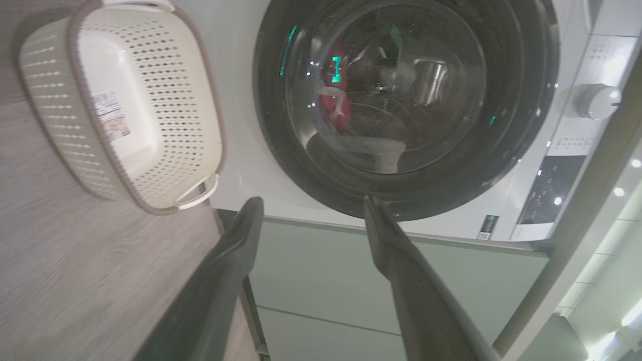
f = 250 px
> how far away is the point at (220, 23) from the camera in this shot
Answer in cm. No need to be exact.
47 cm.
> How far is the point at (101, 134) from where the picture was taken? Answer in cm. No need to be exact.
I'd estimate 30 cm.
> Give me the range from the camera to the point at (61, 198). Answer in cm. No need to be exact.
38 cm or so.
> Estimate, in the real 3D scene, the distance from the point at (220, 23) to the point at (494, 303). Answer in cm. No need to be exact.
Roughly 96 cm.
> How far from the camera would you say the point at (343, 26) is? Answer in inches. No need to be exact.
Looks like 18 in.
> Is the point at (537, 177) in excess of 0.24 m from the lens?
Yes
